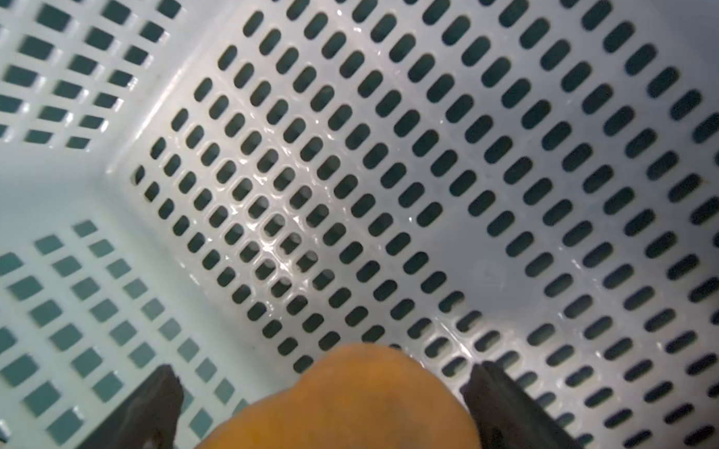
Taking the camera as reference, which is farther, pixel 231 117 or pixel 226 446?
pixel 231 117

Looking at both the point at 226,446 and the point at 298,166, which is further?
the point at 298,166

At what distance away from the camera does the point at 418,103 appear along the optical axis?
0.130m

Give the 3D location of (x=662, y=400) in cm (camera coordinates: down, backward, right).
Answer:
(5.9, -14.8, 10.9)

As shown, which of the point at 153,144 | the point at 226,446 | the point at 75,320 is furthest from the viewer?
the point at 153,144

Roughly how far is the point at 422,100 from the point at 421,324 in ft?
0.275

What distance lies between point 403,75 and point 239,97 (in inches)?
2.54

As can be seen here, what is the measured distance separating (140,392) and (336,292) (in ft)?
0.275

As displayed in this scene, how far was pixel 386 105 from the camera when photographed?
13.2cm

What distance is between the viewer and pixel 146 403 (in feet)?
0.255

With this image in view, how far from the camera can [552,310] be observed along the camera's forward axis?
144mm

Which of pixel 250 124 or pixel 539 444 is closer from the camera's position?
pixel 539 444

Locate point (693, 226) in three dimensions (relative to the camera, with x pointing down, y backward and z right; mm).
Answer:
(0, -135, 113)

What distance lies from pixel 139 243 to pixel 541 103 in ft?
0.547

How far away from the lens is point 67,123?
11.5 centimetres

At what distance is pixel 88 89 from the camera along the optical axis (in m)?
0.111

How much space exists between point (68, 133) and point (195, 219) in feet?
0.184

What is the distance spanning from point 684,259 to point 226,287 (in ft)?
0.570

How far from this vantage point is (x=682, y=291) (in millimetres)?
140

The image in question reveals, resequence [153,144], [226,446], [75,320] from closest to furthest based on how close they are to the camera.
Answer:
[226,446] → [75,320] → [153,144]

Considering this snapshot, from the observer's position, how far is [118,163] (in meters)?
0.141

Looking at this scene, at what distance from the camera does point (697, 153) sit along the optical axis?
0.426ft

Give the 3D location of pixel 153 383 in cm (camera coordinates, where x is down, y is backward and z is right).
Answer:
(3.6, -8.2, -5.1)
